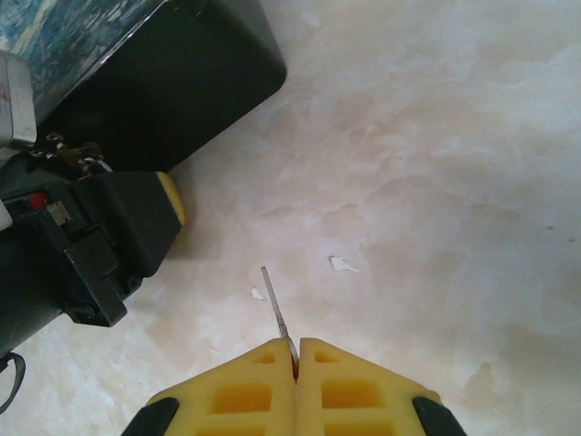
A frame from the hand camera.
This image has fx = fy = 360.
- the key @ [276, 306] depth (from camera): 7.5 in
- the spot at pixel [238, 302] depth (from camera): 8.1 in
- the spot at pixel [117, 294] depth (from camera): 6.5 in
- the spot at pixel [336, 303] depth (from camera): 7.0 in
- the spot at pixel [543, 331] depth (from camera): 5.2 in
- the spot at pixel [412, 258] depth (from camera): 6.4 in
